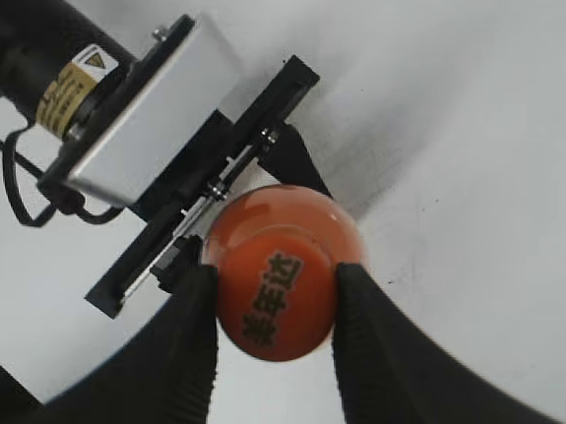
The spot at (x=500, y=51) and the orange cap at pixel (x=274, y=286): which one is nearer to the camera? The nearer one is the orange cap at pixel (x=274, y=286).
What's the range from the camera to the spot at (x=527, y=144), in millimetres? It's about 349 mm away.
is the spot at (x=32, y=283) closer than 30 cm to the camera no
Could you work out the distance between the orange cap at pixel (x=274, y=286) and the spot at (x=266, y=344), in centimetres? Just about 1.4 cm.
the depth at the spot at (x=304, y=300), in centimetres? 10.8 cm, roughly.
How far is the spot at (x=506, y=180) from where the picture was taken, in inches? Roughly 13.7 in from the viewpoint.
